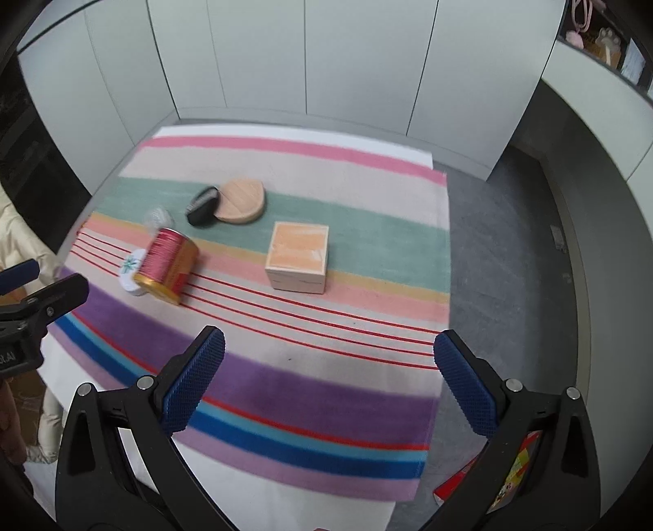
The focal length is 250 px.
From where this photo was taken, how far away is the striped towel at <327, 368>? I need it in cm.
About 21.0 cm from the camera.
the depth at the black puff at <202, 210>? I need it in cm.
Maybe 26.4 cm.
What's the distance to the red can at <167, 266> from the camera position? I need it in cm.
That's 20.2 cm.
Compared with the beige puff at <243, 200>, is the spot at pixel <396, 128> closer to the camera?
No
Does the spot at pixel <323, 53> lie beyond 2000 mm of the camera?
No
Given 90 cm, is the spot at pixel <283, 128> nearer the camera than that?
Yes
